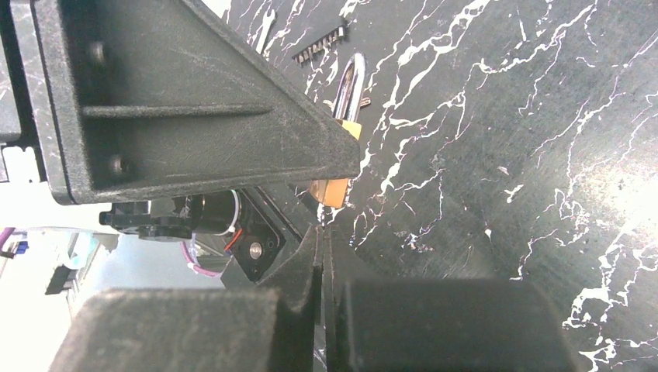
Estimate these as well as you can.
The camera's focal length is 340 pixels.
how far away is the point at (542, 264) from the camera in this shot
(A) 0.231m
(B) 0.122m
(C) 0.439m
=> A
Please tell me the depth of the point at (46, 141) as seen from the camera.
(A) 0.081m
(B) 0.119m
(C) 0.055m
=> A
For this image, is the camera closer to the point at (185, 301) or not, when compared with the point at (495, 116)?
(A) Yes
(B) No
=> A
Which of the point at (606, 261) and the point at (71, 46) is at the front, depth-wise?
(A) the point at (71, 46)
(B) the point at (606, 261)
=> A
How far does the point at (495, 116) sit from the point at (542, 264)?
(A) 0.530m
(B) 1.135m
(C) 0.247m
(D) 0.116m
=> D
